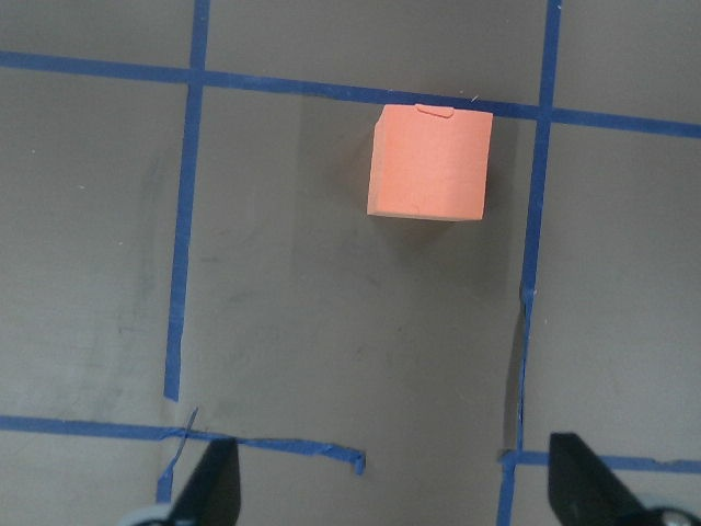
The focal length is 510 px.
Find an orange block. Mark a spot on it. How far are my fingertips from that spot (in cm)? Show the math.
Where the fingertips would meet: pixel (390, 447), depth: about 16.0 cm
Orange block: pixel (429, 148), depth: about 28.5 cm
Forward = object depth - fingertip depth = 28.5 - 16.0 = 12.5 cm
Right of the fingertips: about 3.1 cm
Down from the fingertips: about -12.3 cm
Distance = sqrt(forward^2 + right^2 + down^2) = sqrt(12.5^2 + 3.1^2 + (-12.3)^2) = 17.8 cm
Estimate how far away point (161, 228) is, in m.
0.337
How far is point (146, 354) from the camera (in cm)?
34.2
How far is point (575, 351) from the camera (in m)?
0.359
